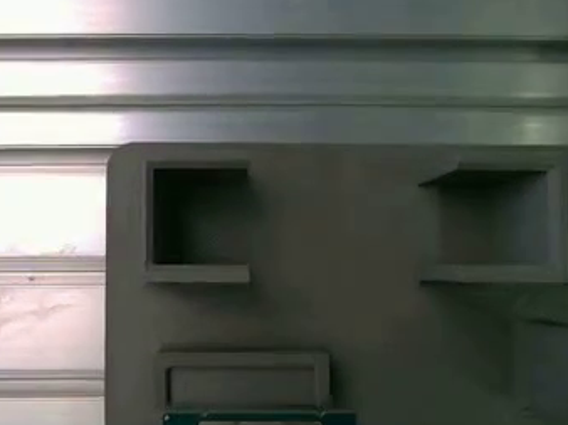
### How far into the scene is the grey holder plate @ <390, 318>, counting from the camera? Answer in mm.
Around 235 millimeters.

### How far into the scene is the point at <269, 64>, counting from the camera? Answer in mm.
Around 243 millimeters.

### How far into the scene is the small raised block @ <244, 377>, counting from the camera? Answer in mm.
Around 216 millimeters.

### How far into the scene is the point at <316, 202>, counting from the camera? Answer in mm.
Around 235 millimeters.

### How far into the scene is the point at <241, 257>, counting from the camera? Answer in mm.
Around 231 millimeters.

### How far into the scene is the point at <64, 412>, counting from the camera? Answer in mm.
Around 226 millimeters.

